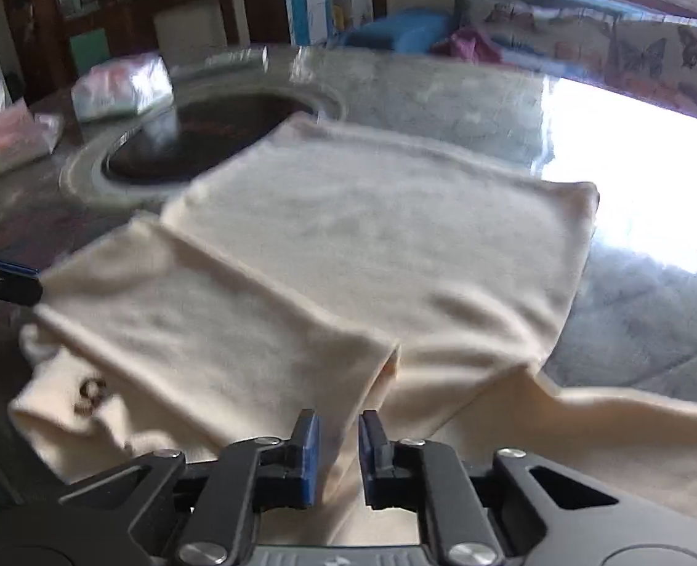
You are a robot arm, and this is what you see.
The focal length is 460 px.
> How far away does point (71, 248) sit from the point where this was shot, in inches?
12 inches.
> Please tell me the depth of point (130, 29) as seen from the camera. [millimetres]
1769 millimetres.
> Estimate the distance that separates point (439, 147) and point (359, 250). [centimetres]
15 centimetres.
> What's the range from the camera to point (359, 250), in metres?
0.27 metres.
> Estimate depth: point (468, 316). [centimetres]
22 centimetres.
